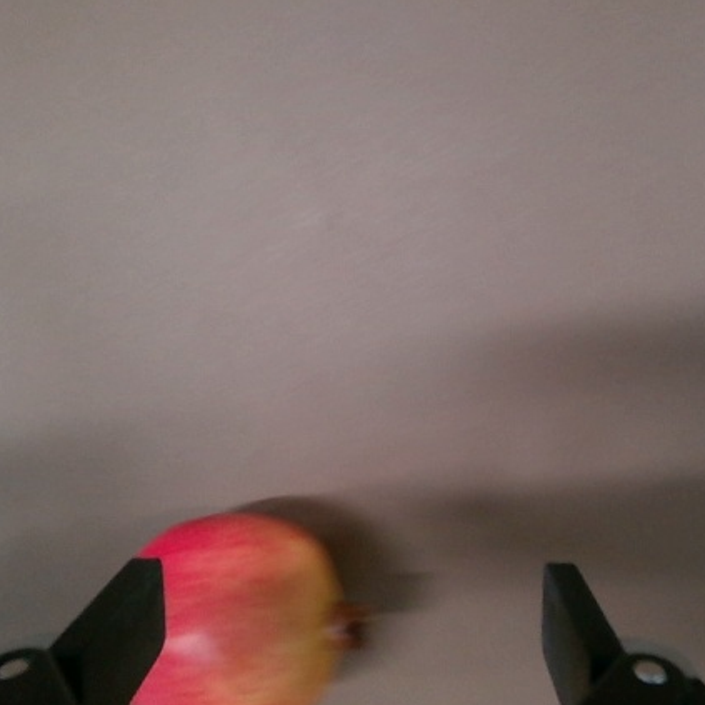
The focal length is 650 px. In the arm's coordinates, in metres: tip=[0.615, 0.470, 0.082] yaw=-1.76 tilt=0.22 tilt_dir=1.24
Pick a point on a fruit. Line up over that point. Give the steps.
Fruit: at (235, 625)
Where the gripper would land: (419, 478)
Error right in the picture ≈ -0.044 m
Error up in the picture ≈ -0.028 m
Picture right, in the arm's axes = (cos(yaw), sin(yaw)) = (cos(-1.76), sin(-1.76)) = (-0.188, -0.982)
Picture up, in the arm's axes = (-sin(yaw), cos(yaw)) = (0.982, -0.188)
Move = error right × picture right + error up × picture up = -0.044 × (-0.188, -0.982) + (-0.028) × (0.982, -0.188) = (-0.019, 0.048) m
Target = tip + move = (0.615, 0.470) + (-0.019, 0.048) = (0.596, 0.518) m
Length of the move = √((-0.019)² + 0.048²) = 0.052 m
Lined up already (within 0.02 m)? 0.052 ≥ 0.02, so no
